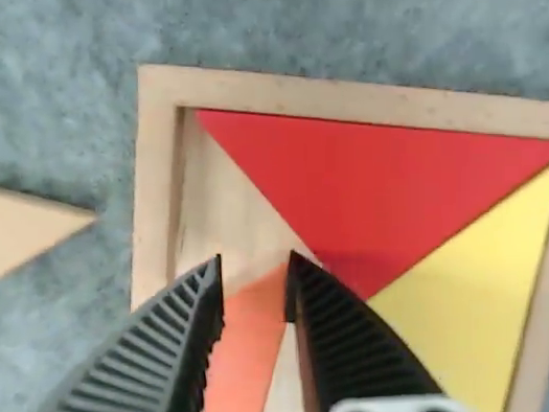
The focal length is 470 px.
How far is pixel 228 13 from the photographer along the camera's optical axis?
130 millimetres

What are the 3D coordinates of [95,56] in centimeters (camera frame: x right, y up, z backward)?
(-5.0, 4.1, -13.2)

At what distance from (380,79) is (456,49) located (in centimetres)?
2.2

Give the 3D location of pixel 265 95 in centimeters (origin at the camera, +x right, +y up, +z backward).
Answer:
(-0.3, 3.0, -12.7)

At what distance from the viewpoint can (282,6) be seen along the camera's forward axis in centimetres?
13.0

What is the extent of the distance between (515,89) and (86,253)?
13.3 cm

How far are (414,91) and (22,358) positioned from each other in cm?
14.1

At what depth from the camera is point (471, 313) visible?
138 millimetres

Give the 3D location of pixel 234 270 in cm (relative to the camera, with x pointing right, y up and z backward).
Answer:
(-1.2, -1.9, -13.9)

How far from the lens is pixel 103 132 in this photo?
136 mm

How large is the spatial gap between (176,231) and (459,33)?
3.81 inches

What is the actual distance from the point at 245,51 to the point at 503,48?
0.071 metres

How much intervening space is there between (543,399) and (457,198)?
0.250 ft

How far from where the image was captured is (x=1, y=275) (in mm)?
135

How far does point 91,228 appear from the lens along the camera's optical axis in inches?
5.52

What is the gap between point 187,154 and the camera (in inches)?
5.33

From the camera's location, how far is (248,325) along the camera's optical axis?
139 mm

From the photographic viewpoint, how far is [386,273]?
0.442 feet
